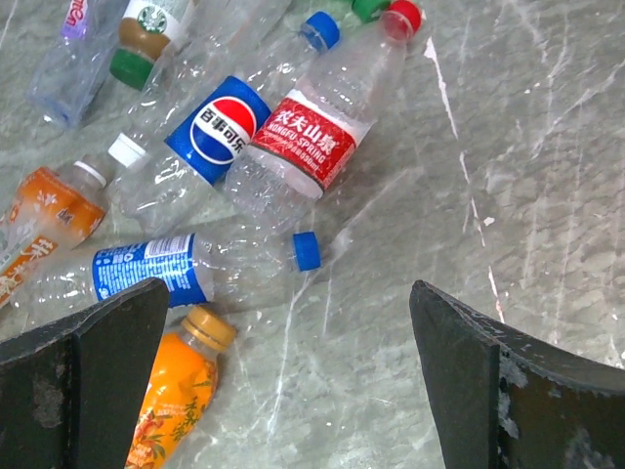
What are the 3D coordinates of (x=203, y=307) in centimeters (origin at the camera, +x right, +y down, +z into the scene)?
(-8.4, 5.6, 32.5)

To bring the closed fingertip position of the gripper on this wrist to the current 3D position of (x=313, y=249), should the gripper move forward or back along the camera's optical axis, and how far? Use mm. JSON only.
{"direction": "forward", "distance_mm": 175}

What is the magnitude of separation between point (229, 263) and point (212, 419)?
0.420 ft

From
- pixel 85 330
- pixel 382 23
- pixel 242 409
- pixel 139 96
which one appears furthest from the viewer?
pixel 139 96

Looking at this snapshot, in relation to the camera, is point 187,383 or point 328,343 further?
point 328,343

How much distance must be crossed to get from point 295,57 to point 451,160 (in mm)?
167

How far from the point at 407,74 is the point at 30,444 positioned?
1.253 ft

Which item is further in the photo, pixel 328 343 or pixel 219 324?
pixel 328 343

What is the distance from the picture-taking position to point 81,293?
1.022 feet

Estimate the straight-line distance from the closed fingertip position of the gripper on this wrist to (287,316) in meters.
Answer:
0.207

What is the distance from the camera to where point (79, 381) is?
0.091 metres

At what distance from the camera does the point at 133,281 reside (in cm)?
30.7

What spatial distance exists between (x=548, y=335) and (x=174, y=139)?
13.02 inches

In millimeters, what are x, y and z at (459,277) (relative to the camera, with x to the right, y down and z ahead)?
(119, 35, 344)

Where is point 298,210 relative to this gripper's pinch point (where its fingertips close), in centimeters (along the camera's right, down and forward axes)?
(-0.2, -3.6, 16.7)

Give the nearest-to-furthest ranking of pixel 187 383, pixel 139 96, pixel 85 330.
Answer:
pixel 85 330
pixel 187 383
pixel 139 96

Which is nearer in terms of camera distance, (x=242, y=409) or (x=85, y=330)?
(x=85, y=330)

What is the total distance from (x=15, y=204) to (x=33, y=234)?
0.037 meters

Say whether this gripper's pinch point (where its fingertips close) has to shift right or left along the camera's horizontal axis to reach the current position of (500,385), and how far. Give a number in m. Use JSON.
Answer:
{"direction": "right", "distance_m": 0.045}

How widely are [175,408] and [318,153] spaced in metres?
0.210

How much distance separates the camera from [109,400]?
0.105 m

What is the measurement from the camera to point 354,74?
1.073 feet

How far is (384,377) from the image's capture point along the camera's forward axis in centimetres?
33.4

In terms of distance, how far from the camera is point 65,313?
0.312 m

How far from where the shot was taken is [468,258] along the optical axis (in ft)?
1.136

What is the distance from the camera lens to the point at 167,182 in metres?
0.323

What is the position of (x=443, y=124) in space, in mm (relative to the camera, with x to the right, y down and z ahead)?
(114, -96, 369)
